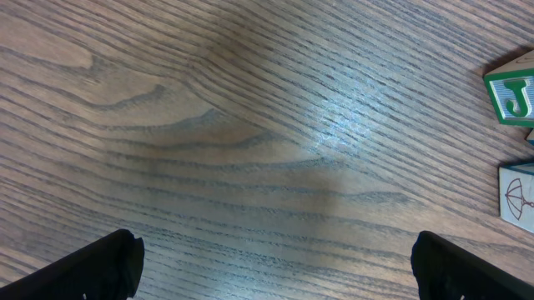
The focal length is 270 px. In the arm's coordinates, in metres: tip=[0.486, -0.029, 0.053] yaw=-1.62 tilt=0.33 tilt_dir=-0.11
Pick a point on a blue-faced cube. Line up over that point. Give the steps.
Blue-faced cube: pixel (509, 80)
Spot straight below the gripper: (264, 197)
Offset right in the picture ~ 0.115 m
Offset up in the picture ~ 0.064 m
Picture right, in the arm's axes = (cos(yaw), sin(yaw)) = (cos(-1.62), sin(-1.62)) = (-0.049, -0.999)
Picture up, in the arm's axes = (-sin(yaw), cos(yaw)) = (0.999, -0.049)
Move = offset right * picture right + offset up * picture up = 0.115 * (-0.049, -0.999) + 0.064 * (0.999, -0.049) = (0.058, -0.118) m
Goal = tip + move = (0.486, -0.029) + (0.058, -0.118) = (0.544, -0.147) m
Length of the move = sqrt(0.058**2 + (-0.118)**2) = 0.131 m
Lined up before moving (within 0.02 m)? 0.131 >= 0.02, so no
